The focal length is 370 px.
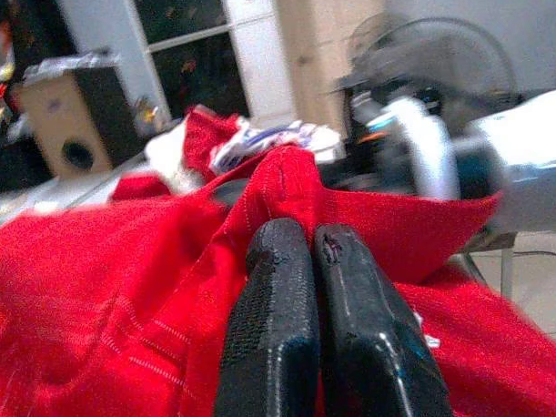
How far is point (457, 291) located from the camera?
0.112 m

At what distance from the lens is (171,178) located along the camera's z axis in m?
0.771

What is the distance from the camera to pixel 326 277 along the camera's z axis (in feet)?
0.230

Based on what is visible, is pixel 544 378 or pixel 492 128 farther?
pixel 492 128

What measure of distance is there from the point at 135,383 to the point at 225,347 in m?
0.050

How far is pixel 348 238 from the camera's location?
8.1 cm

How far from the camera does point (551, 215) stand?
7.16 inches

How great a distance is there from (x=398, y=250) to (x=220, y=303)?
0.055 meters

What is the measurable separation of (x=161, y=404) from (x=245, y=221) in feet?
0.172

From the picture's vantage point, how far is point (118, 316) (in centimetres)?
10.9

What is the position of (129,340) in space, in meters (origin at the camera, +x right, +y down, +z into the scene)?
(-0.042, 0.038, 0.105)

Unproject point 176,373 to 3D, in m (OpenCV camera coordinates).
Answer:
(-0.027, 0.045, 0.099)

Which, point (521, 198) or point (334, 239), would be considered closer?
point (334, 239)

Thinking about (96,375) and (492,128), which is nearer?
(96,375)

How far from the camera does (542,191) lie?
0.574 feet

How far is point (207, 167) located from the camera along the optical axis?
0.733 m

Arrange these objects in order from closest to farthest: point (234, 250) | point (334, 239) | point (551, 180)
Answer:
point (334, 239) < point (234, 250) < point (551, 180)

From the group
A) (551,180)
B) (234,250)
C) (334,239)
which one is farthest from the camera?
(551,180)

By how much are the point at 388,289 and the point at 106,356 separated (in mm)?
80

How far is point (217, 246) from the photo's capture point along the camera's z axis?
110 mm

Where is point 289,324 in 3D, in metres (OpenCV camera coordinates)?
(0.002, 0.019, 0.059)
